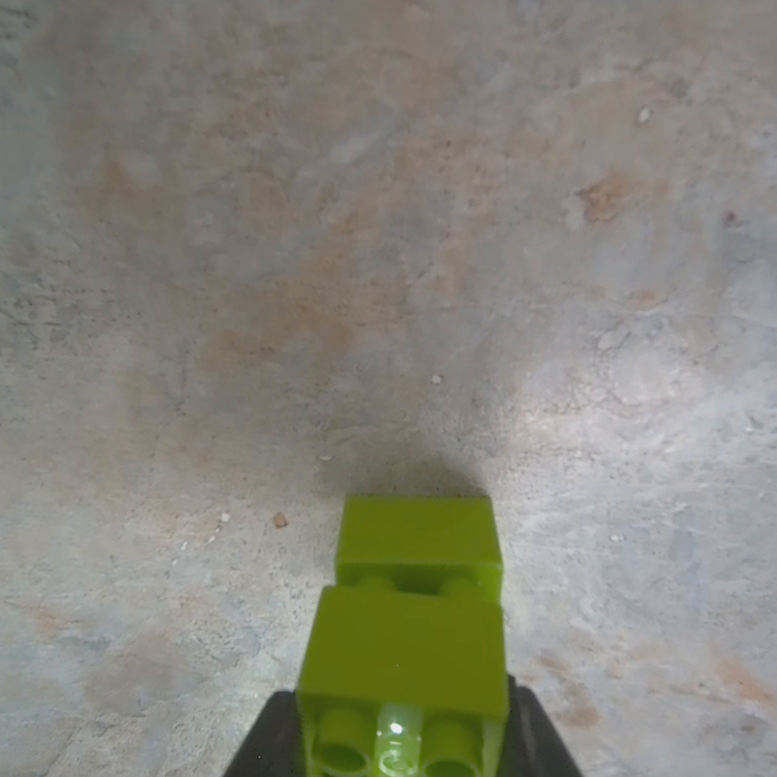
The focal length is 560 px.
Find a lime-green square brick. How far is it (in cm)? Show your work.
Pixel: (405, 663)
Opposite edges: (298, 695), (504, 726)
Size in pixels = √((504 - 298)² + (726 - 695)²) = 208 px
Actual size ≈ 3.0 cm
Distance from the camera = focal length × actual size / size in pixels = 560 × 3.0 / 208 = 8.1 cm
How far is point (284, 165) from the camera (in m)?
0.09
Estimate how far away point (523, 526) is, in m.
0.12
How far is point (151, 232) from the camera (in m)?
0.09
